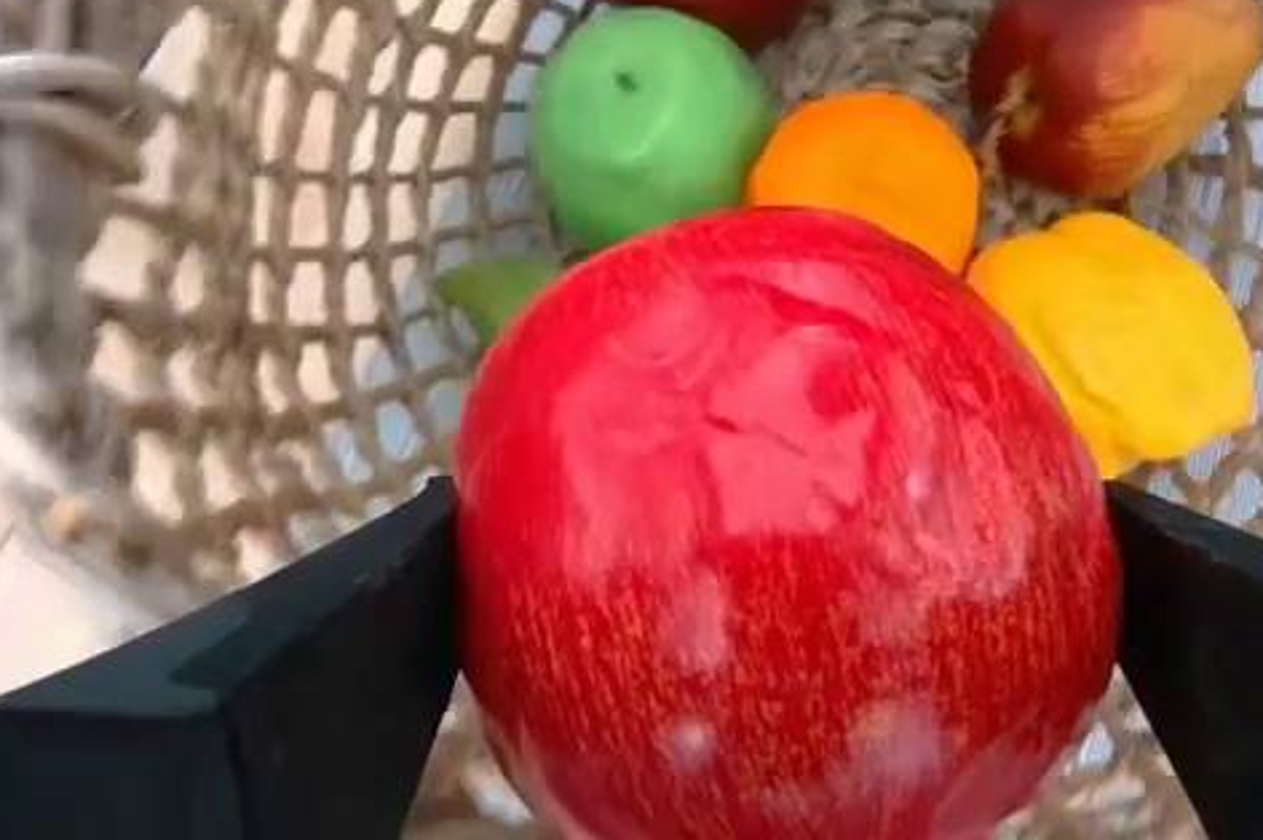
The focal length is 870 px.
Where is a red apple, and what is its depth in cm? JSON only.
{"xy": [782, 520], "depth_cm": 8.0}
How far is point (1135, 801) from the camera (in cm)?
18.6
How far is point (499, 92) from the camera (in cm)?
31.4
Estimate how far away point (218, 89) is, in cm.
17.7
